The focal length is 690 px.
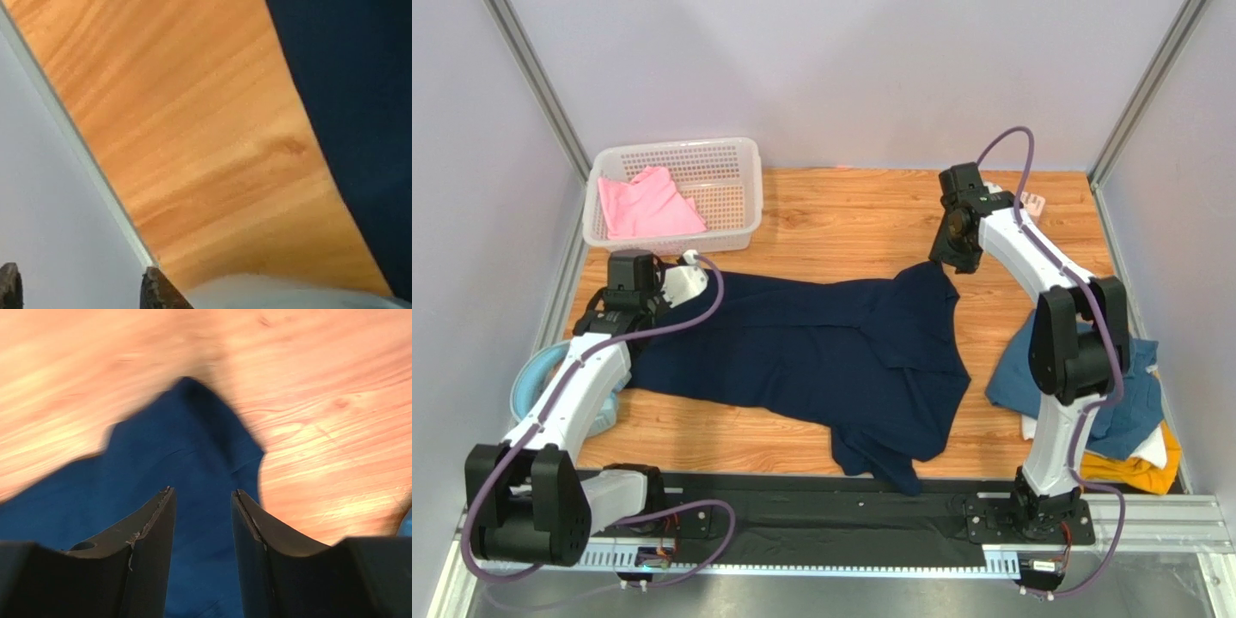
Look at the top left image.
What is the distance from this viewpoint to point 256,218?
0.982ft

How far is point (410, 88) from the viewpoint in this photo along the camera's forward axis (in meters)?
0.236

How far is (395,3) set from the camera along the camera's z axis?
0.752 ft

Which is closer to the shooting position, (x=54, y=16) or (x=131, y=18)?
(x=131, y=18)

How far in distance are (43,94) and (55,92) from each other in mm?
21

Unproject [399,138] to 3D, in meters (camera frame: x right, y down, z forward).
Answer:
(0.063, -0.005, 0.244)

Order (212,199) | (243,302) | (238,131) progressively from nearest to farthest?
(243,302) → (238,131) → (212,199)

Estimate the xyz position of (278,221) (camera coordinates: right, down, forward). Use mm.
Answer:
(28, 28, 292)

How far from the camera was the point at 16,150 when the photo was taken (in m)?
0.411

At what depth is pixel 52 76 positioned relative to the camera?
354 mm

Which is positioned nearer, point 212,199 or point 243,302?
point 243,302

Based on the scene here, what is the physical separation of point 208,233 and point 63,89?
10.6 centimetres

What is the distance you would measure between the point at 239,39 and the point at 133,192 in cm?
10.7

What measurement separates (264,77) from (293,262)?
79 mm

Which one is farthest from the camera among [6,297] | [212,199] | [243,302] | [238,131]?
[212,199]

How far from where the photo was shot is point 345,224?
271mm

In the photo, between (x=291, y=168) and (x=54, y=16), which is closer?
(x=291, y=168)

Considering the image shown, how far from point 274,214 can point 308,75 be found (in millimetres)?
63

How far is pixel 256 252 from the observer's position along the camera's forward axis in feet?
1.004

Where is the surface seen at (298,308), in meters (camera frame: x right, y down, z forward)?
(0.031, 0.054, 0.247)

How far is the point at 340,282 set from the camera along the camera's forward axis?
11.13 inches

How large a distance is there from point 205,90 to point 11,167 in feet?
0.545

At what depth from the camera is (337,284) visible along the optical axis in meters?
0.284
